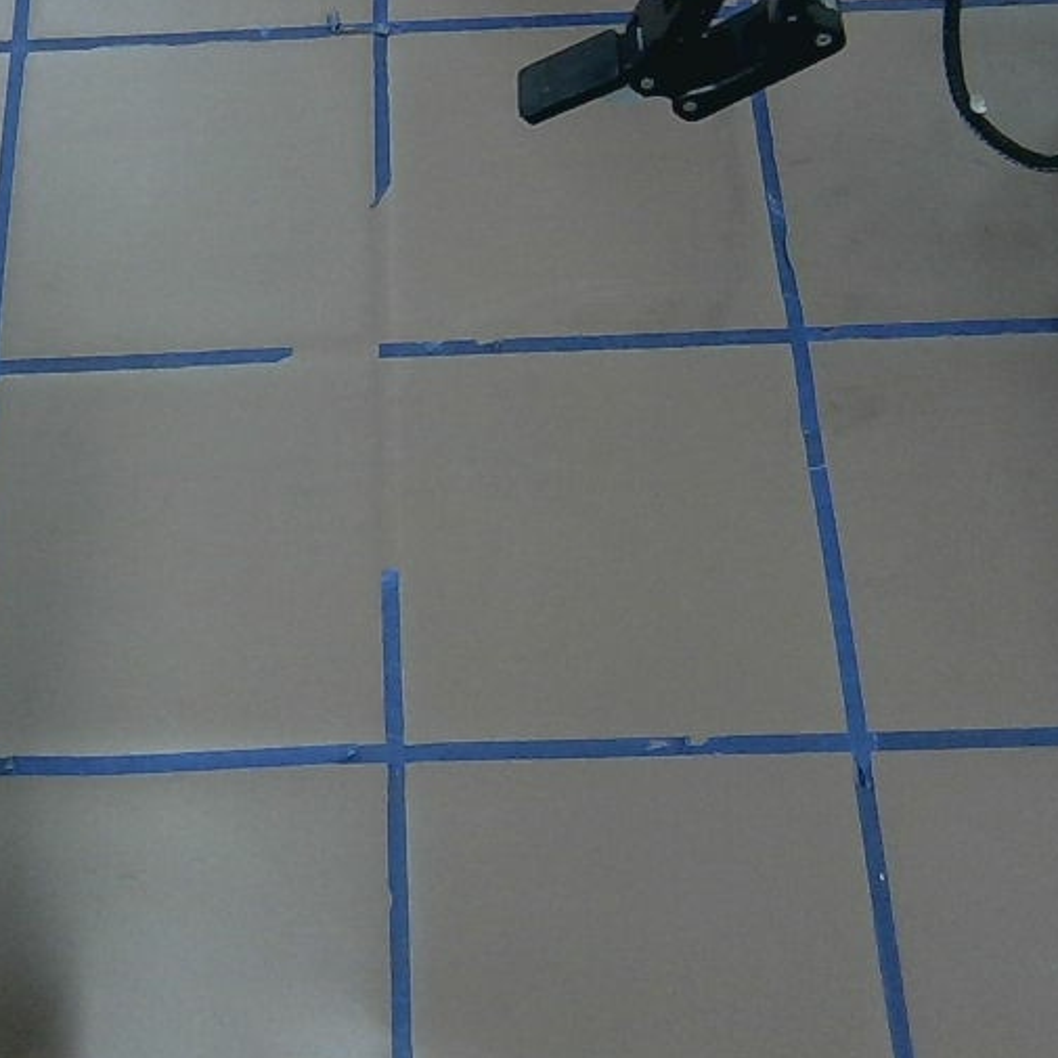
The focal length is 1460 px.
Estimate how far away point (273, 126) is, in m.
0.954
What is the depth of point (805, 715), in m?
0.781
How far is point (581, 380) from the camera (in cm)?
86.8
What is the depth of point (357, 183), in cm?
93.5
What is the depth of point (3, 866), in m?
0.771
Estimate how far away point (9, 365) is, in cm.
89.6
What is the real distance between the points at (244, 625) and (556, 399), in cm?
22.6
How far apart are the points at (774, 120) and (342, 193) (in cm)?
28.1
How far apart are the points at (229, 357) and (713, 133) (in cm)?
34.1
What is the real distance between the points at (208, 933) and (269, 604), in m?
0.176
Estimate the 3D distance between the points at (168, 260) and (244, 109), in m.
0.119
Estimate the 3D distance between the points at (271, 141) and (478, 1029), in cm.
53.9
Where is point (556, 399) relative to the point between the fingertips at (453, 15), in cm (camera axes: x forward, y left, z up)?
39.3, -8.7, -13.1
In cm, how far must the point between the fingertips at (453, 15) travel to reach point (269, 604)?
43.6
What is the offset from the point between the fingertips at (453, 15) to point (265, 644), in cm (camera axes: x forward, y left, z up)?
33.7, 8.2, -26.5
